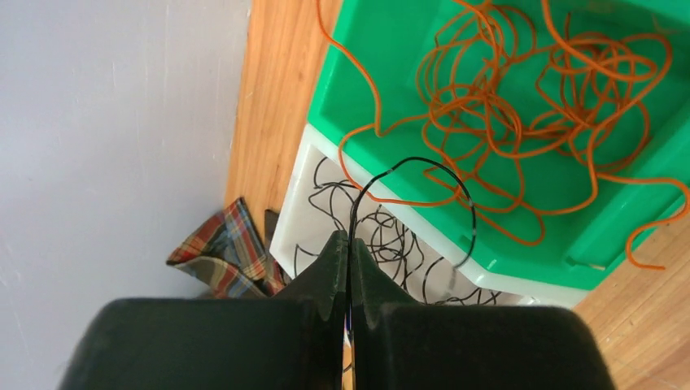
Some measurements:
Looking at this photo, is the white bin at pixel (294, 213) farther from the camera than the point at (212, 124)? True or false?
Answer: false
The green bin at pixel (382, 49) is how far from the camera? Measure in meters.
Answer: 0.210 meters
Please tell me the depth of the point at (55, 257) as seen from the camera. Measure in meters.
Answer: 0.371 meters
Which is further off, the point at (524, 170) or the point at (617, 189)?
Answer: the point at (524, 170)
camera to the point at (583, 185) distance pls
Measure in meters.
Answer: 0.183 meters
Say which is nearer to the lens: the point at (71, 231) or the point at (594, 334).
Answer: the point at (594, 334)
